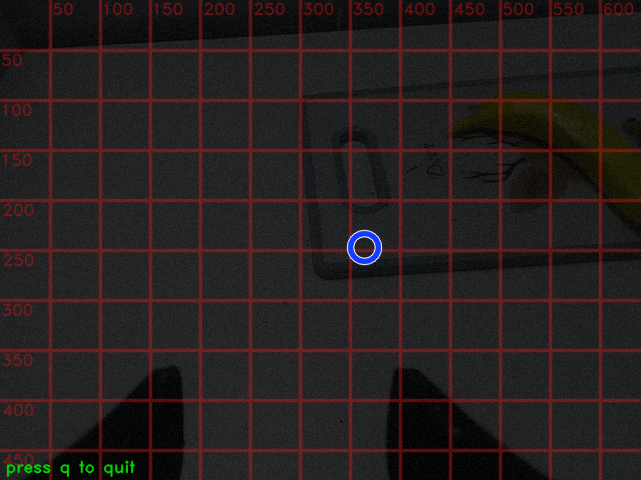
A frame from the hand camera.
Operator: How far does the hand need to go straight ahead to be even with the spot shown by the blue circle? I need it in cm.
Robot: 30.5 cm.
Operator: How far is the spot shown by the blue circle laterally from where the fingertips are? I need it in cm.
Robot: Right: 6.4 cm.
